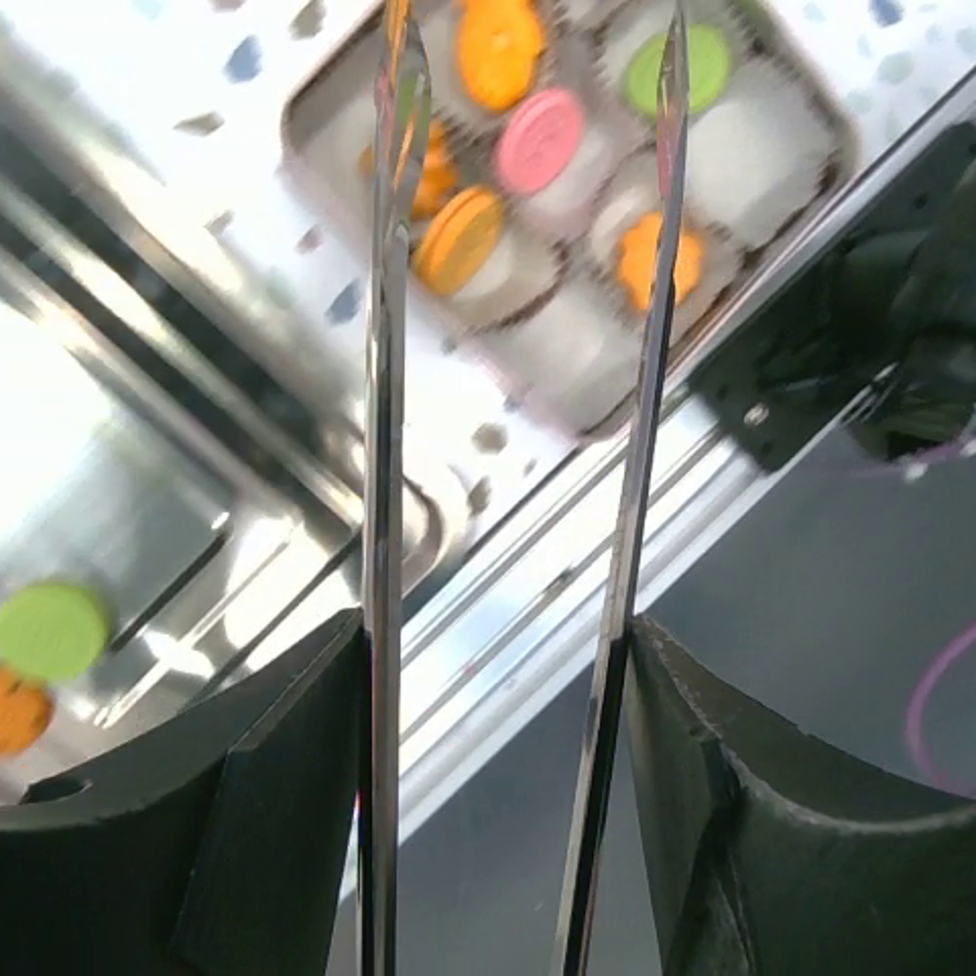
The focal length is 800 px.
From the middle of the image, which direction, right or left, should a sideways sweep go so that it meets the green round cookie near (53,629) on its way to the border?
Answer:
left
Which side of the image is free of the green round cookie, right or left?
Answer:
right
